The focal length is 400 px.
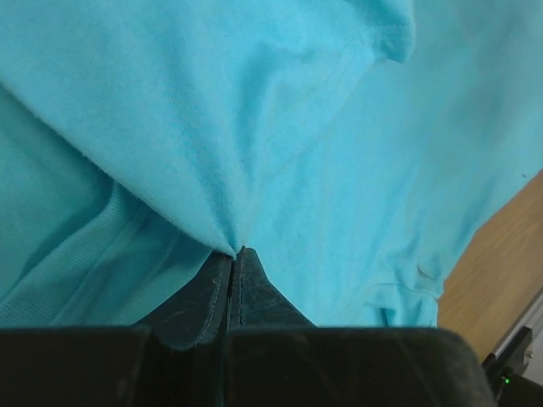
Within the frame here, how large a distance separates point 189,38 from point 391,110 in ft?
0.431

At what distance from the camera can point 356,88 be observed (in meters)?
0.200

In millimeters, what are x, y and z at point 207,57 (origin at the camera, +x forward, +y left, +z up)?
(139, 22, 51)

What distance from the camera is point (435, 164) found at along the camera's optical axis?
0.272 m

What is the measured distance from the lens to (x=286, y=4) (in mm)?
161

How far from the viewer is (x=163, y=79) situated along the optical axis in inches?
5.03

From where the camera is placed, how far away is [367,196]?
226mm

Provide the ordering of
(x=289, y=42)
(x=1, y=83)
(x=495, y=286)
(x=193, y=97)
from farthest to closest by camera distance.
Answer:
(x=495, y=286)
(x=289, y=42)
(x=193, y=97)
(x=1, y=83)

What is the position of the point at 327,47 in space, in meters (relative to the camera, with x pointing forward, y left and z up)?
(0.177, -0.024, 0.068)

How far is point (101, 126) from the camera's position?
118 mm

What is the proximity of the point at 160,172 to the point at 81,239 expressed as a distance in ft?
0.108

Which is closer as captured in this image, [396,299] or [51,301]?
[51,301]

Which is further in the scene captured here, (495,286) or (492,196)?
(495,286)

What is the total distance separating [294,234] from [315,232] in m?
0.013

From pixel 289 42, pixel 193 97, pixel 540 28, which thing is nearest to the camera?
pixel 193 97

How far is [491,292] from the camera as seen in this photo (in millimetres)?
414

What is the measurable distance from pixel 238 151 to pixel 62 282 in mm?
74

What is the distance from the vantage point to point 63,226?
12.3cm

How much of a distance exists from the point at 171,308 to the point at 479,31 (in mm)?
287

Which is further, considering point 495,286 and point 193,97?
point 495,286

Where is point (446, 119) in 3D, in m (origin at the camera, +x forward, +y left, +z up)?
(0.270, -0.115, 0.055)

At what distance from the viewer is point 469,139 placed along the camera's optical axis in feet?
0.984

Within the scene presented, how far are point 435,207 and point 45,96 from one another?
0.250 meters
